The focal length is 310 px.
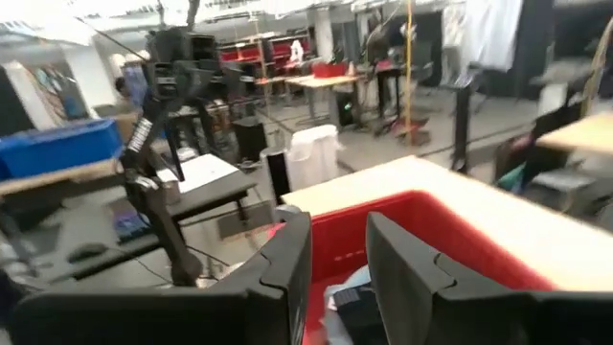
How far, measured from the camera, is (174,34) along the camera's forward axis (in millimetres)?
553

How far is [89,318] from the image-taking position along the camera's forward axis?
3.6cm

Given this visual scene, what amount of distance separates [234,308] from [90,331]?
18 mm

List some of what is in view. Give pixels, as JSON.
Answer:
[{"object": "bin", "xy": [421, 230]}]

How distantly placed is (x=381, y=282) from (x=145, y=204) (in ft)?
2.36

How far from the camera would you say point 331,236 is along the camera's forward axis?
0.80 metres

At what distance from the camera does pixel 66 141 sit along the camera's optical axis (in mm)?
1931

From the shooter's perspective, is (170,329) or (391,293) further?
(391,293)

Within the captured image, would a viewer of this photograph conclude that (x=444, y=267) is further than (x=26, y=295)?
No

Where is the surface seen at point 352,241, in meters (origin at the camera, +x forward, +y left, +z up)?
(0.819, -0.118, -0.179)

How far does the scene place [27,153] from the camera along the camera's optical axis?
187.6 centimetres

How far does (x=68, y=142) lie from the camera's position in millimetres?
1937

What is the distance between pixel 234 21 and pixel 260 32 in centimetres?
40.7

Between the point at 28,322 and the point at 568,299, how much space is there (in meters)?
0.06

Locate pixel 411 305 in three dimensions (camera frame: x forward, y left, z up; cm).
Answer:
(6.8, -2.3, -2.9)

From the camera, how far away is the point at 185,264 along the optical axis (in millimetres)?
774

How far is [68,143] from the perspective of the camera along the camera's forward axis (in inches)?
76.26

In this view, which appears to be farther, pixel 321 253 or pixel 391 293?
pixel 321 253
